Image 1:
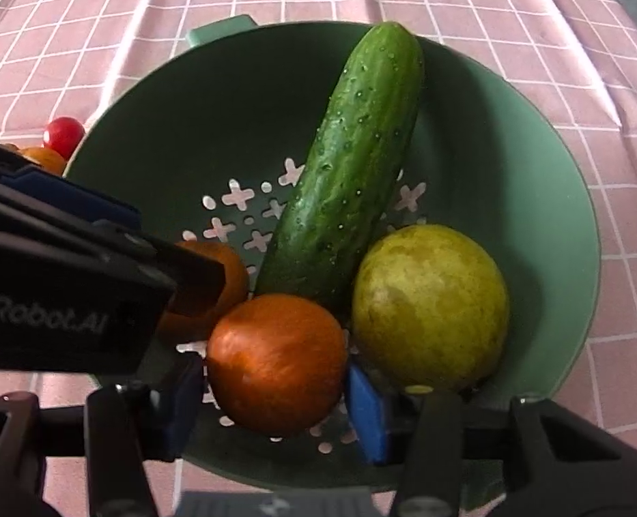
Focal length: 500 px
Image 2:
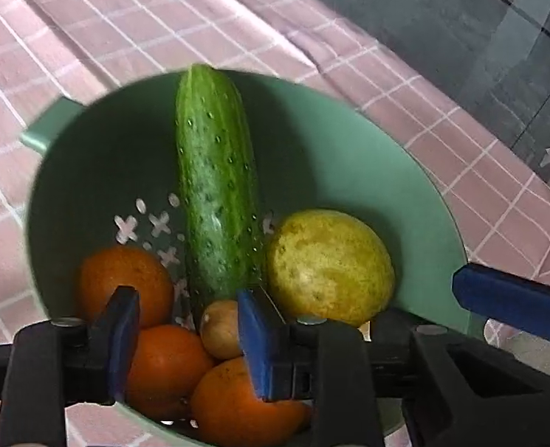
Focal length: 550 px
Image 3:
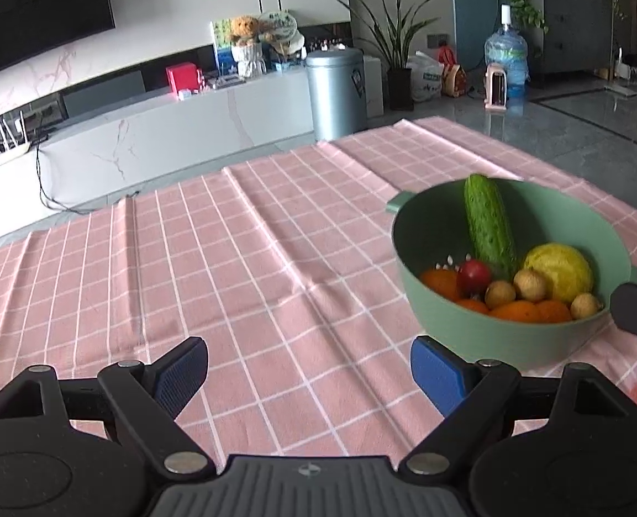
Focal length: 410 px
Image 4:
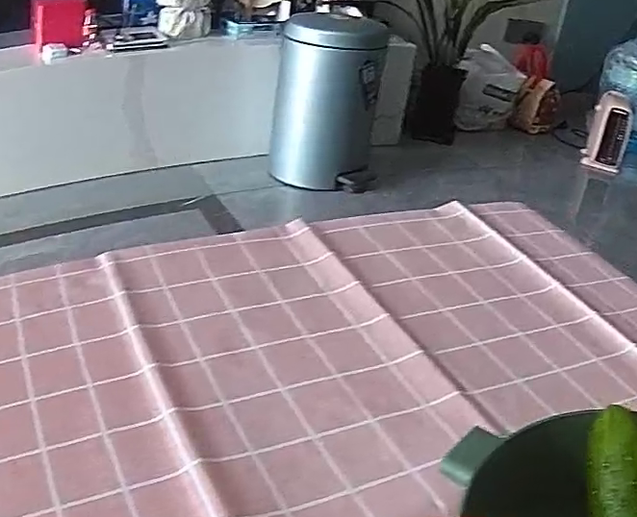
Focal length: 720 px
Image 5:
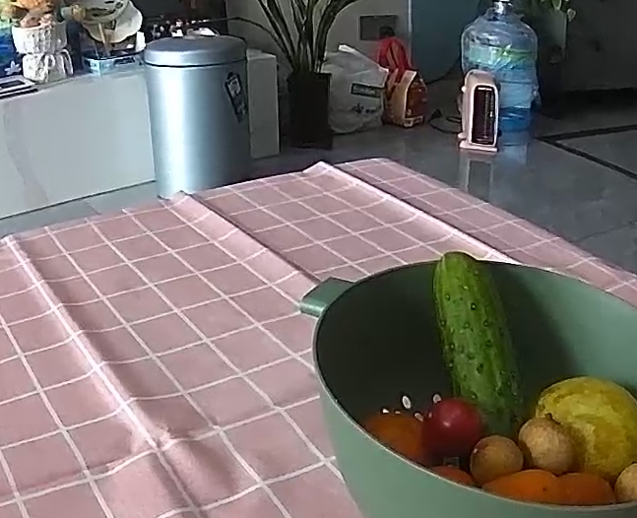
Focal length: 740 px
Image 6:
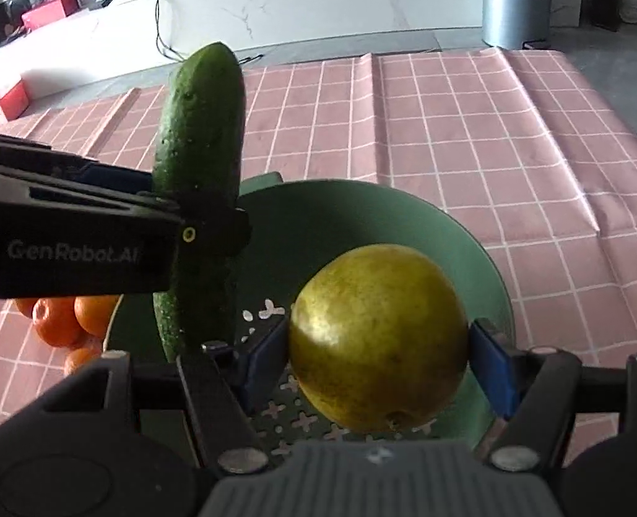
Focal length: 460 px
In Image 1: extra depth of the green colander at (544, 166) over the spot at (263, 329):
7 centimetres
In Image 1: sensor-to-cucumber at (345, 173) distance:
20 centimetres
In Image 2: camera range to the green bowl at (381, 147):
29 centimetres
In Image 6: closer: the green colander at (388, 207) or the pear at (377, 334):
the pear
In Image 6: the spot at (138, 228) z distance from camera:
10 centimetres
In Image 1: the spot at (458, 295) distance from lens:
17 centimetres
